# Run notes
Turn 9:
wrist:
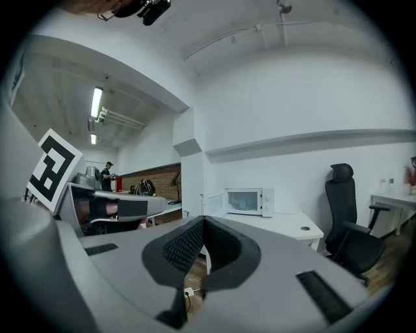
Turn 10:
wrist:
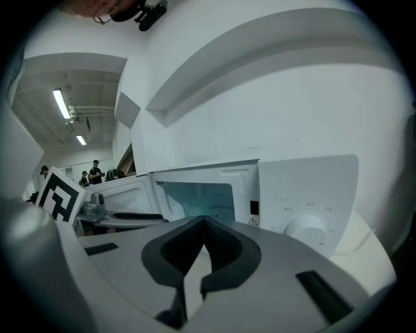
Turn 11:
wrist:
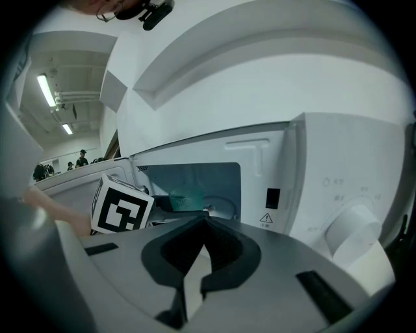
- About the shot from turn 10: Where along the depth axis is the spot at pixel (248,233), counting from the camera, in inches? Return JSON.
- {"result_in": 2.6}
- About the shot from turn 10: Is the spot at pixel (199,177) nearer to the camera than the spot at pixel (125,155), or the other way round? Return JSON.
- {"result": "spot at pixel (199,177)"}
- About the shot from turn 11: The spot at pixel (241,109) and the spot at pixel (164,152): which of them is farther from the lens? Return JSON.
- {"result": "spot at pixel (241,109)"}
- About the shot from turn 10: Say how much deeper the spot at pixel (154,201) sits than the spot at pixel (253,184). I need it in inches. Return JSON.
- {"result_in": 7.7}
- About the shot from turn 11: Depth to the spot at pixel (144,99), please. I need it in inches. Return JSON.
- {"result_in": 20.3}
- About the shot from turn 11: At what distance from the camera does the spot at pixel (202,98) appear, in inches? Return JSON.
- {"result_in": 15.0}
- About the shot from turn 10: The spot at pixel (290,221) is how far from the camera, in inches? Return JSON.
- {"result_in": 2.7}
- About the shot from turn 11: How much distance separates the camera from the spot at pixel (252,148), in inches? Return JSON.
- {"result_in": 3.3}
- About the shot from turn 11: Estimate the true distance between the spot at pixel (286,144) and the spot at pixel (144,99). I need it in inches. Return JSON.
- {"result_in": 31.0}
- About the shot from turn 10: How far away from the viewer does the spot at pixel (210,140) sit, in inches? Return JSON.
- {"result_in": 18.8}
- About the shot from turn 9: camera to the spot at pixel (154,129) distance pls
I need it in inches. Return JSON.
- {"result_in": 84.4}
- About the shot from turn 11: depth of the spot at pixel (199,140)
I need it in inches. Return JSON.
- {"result_in": 4.4}
